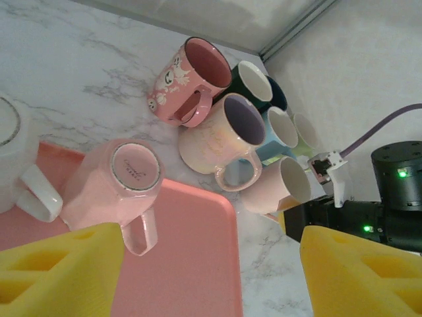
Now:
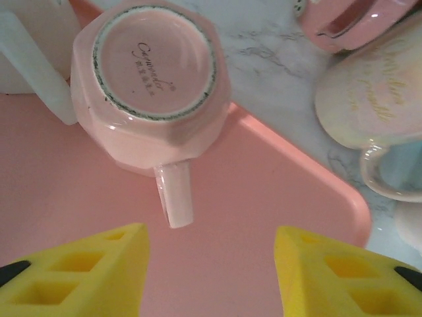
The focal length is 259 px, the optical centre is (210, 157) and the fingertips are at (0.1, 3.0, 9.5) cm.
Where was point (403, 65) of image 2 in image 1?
[216, 130]
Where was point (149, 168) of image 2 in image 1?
[137, 216]
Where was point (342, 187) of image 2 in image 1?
[213, 196]
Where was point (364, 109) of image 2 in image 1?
[208, 153]
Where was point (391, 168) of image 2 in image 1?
[230, 176]
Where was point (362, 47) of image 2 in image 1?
[197, 125]
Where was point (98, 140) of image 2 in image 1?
[116, 210]
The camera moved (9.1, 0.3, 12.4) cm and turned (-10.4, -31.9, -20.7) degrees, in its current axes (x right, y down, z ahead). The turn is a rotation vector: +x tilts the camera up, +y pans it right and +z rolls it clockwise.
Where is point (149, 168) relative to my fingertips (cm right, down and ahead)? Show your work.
Same point in image 1: (137, 216)
Lens distortion: small
Without the rotation = (137, 216) rotated by (10.4, 31.9, 20.7) degrees = (275, 165)
Parallax in x = 275 - 149 = 126 px
Pixels from centre = 275 - 210 = 65 px
Depth = (focal length * move right - pixels from centre * move ahead) / parallax = (259 * 9.1 - 65 * 12.4) / 126 = (2356.9 - 806) / 126 = 1550.9 / 126 = 12.3 cm
Right of the camera = (x - centre x) * depth / focal length = (149 - 210) * 12.3 / 259 = -2.9 cm
Down from the camera = (y - centre y) * depth / focal length = (168 - 157) * 12.3 / 259 = 0.5 cm
From the fingertips = (right, down, depth) - fingertips = (-2.9, 0.5, 12.3) - (0.1, 3.0, 9.5) = (-3.0, -2.5, 2.8) cm
Would closing now pinch that exact spot? no
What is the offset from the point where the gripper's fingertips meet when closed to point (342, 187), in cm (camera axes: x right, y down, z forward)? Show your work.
Same point in image 1: (213, 196)
Lens distortion: small
Without the rotation = (213, 196) rotated by (10.4, 31.9, 20.7) degrees = (362, 179)
Parallax in x = 362 - 342 = 20 px
Pixels from centre = 362 - 210 = 152 px
Depth = (focal length * move right - pixels from centre * move ahead) / parallax = (259 * 9.1 - 152 * 12.4) / 20 = (2356.9 - 1884.8) / 20 = 472.1 / 20 = 23.6 cm
Right of the camera: about 12.2 cm
Down from the camera: about 2.8 cm
From the fingertips = (right, down, depth) - fingertips = (12.2, 2.8, 23.6) - (0.1, 3.0, 9.5) = (12.1, -0.2, 14.1) cm
Would closing now pinch that exact spot? no
